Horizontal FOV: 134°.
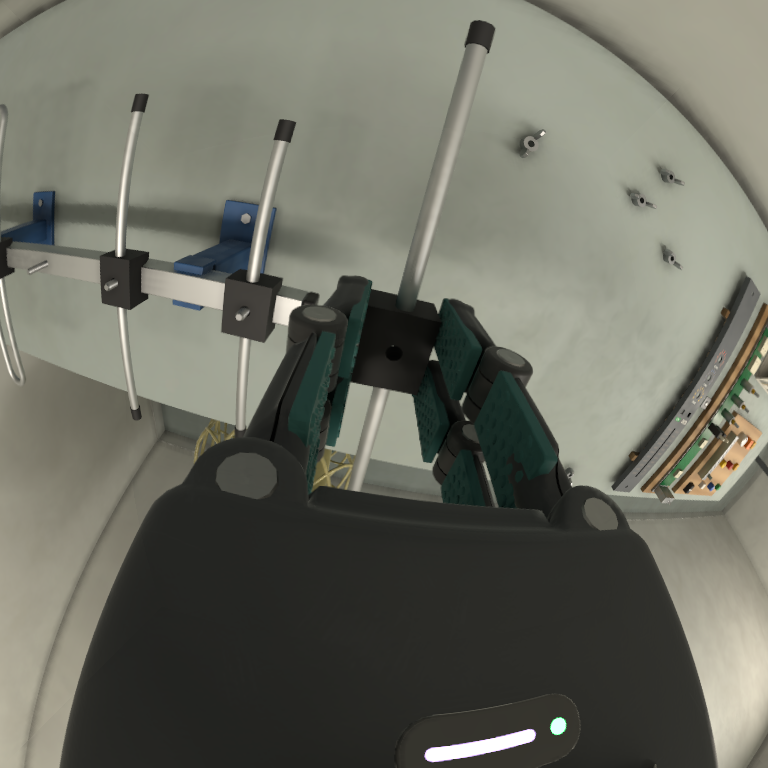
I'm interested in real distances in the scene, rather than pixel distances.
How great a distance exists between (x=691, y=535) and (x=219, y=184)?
396.9 cm

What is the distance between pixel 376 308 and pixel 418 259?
0.081 feet

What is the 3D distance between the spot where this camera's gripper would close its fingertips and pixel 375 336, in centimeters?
1.3

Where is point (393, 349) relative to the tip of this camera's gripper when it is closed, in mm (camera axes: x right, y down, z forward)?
(0, -6, 17)

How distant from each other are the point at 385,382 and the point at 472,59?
13.7 cm

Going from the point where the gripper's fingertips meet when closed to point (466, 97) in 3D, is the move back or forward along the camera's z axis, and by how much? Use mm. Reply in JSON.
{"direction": "back", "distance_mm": 47}

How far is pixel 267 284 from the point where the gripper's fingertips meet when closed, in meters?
0.100

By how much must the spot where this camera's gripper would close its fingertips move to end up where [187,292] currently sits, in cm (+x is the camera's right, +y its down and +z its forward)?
(-13.5, -5.2, 5.8)

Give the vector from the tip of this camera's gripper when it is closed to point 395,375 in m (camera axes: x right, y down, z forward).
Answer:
(0.001, 0.005, 0.012)

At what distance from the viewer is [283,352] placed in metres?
0.336

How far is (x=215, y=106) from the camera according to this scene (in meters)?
0.194

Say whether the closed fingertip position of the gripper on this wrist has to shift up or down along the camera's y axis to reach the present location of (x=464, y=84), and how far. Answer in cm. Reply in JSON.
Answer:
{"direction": "up", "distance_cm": 9.6}

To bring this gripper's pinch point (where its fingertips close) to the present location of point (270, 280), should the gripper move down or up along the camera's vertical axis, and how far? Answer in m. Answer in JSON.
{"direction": "up", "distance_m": 0.054}

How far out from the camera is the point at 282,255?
28.0 centimetres

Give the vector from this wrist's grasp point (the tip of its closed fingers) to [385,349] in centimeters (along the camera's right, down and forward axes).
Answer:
(-0.4, -0.5, 0.6)

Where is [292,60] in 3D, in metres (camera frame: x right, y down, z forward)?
(-0.078, -0.277, 0.177)

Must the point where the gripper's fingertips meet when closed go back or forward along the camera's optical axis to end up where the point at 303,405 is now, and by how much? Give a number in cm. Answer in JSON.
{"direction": "back", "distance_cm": 7.4}

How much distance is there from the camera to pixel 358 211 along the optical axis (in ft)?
0.853

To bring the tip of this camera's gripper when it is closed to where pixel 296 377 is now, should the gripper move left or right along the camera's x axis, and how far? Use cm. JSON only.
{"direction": "left", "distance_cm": 2.1}

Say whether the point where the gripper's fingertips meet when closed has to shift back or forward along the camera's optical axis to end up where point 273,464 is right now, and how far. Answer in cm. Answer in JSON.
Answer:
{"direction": "back", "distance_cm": 8.8}
